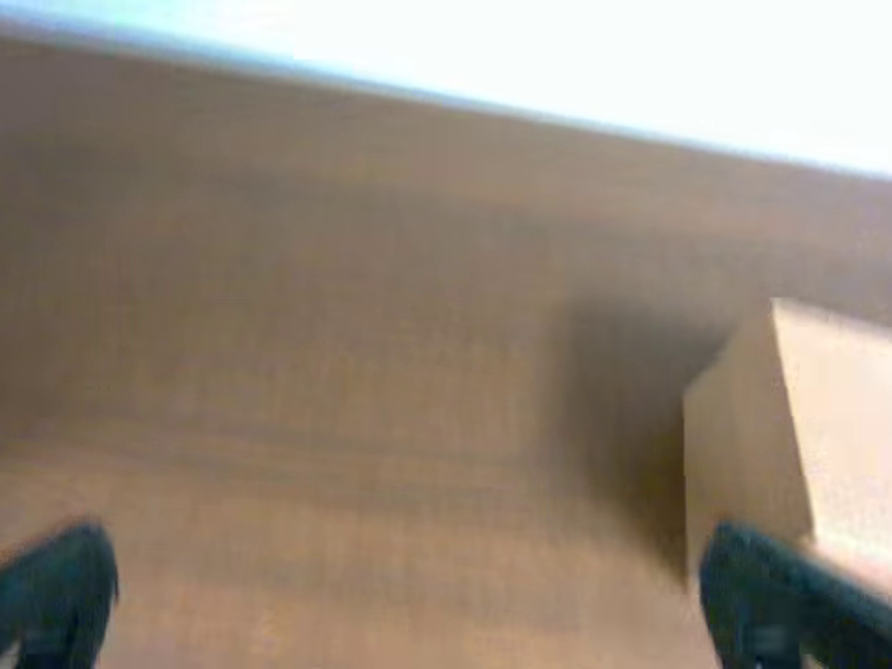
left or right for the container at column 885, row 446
right
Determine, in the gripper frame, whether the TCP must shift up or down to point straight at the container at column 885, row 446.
down
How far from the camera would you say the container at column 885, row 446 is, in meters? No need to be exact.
0.28 m
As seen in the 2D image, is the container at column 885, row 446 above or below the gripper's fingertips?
above
